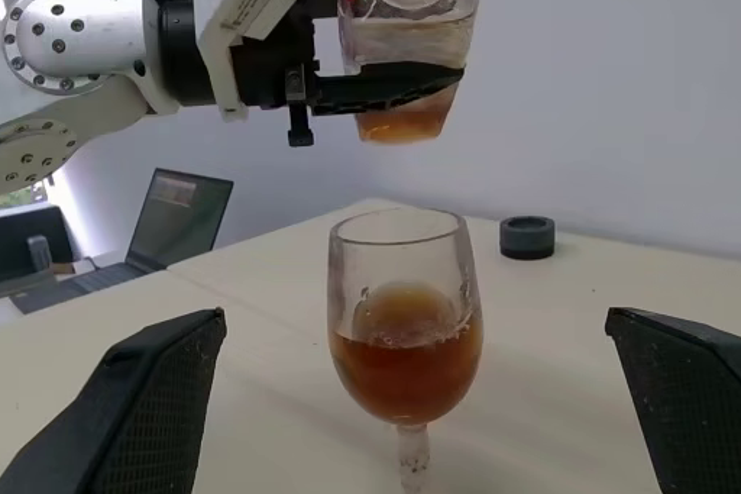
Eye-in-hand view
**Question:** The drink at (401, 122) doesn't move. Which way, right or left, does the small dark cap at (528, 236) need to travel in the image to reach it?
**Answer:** left

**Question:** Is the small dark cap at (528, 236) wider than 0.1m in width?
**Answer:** no

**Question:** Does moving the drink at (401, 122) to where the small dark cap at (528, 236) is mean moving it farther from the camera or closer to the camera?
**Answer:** farther

